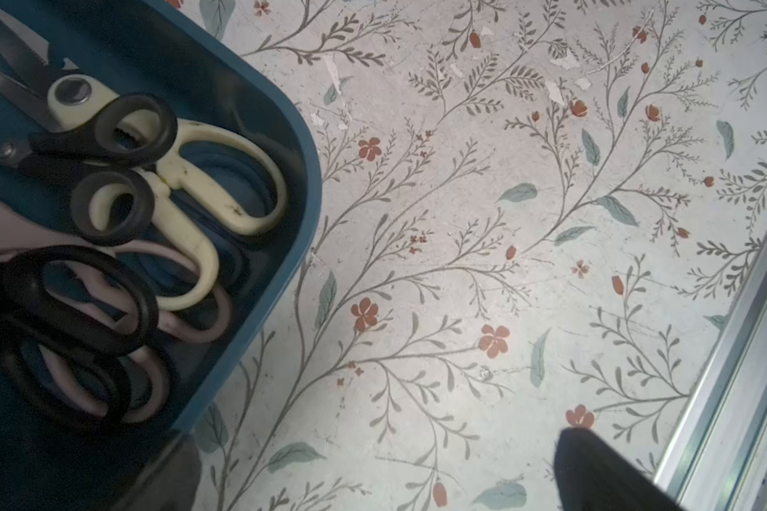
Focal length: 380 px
Counting only the direction the gripper points, the black-handled scissors near (46, 156) is ahead of the jaw tips by 4 in.
The lateral and vertical move bringing the gripper in line with the black-handled scissors near (46, 156) is 6 in left and 2 in up.
